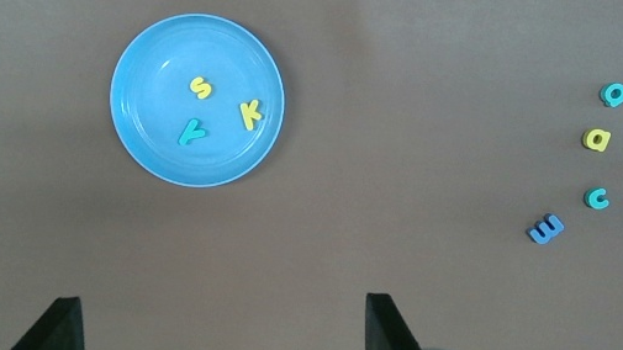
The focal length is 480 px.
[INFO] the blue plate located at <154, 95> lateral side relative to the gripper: left
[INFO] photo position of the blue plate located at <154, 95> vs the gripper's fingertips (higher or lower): higher
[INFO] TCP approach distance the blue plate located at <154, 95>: 404 millimeters
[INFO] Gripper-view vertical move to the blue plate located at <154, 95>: up
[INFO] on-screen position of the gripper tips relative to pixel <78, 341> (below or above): above
